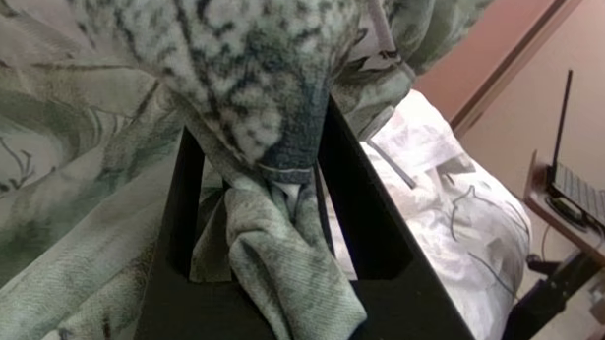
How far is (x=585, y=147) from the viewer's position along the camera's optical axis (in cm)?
397.1

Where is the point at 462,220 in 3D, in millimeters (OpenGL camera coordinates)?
(320, -101, -1390)

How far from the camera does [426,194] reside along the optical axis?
50.72 inches

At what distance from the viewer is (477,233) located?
1.38m

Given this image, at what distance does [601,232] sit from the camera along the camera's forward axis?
3.979 feet

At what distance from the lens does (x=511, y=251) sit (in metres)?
1.45

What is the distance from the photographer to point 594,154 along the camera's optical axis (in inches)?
156.00

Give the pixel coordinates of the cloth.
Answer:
(260,226)

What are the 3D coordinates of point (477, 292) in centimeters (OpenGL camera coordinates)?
(29.2, -20.7, -117.4)

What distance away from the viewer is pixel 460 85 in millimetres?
2727

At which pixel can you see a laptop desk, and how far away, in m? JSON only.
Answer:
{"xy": [603, 218], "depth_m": 1.309}

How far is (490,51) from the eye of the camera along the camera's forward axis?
8.800ft
